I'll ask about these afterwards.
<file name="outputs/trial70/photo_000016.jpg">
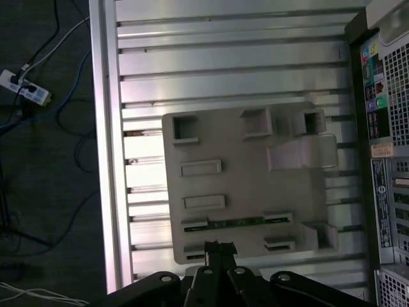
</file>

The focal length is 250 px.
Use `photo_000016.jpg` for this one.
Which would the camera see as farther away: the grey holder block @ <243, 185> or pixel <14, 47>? Pixel <14, 47>
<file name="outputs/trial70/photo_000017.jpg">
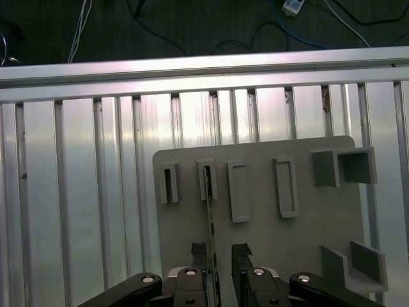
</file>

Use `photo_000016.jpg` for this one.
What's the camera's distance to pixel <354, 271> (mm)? 356 millimetres
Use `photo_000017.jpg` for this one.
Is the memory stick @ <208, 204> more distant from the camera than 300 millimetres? No
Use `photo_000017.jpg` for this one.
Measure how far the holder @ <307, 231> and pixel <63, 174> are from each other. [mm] 255 millimetres
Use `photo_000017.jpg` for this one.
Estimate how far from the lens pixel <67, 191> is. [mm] 257 millimetres
